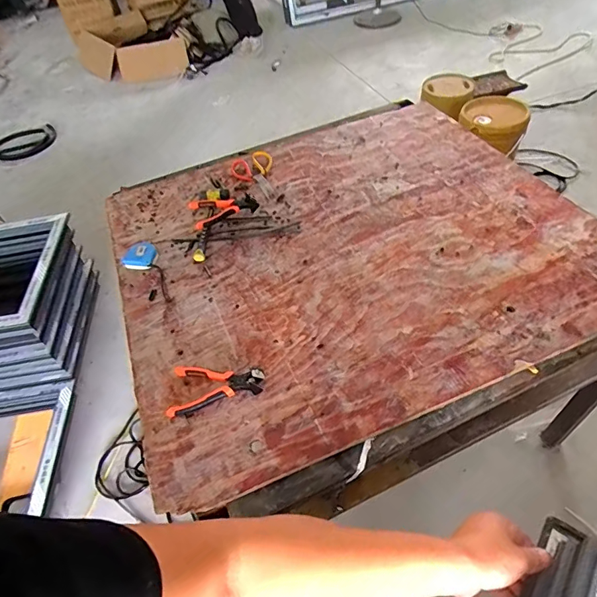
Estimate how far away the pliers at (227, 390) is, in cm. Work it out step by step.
Opposite edges: (175, 375), (265, 375)
True size across the view ≈ 16.0 cm
Apparent size = 265 − 175 = 90 px
Focal length ≈ 420 px
Depth = focal length × true size / apparent size = 420 × 16.0 / 90 = 74.7 cm
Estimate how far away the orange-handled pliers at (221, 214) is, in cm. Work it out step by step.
Opposite edges: (195, 225), (258, 203)
True size across the view ≈ 17.5 cm
Apparent size = √((258 − 195)² + (225 − 203)²) = 67 px
Depth = focal length × true size / apparent size = 420 × 17.5 / 67 = 109.7 cm
